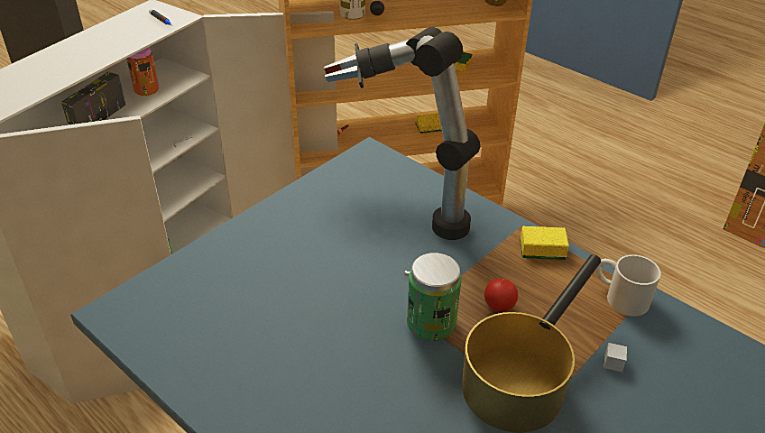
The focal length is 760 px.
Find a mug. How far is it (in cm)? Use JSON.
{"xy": [629, 291], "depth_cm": 134.3}
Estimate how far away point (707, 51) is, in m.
3.926
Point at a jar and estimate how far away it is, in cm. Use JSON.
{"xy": [433, 296], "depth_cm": 124.8}
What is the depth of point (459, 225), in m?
1.513
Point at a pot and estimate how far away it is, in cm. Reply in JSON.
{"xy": [521, 363], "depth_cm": 128.3}
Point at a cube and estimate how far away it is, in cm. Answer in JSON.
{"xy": [615, 357], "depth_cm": 126.2}
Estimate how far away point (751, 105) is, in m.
3.517
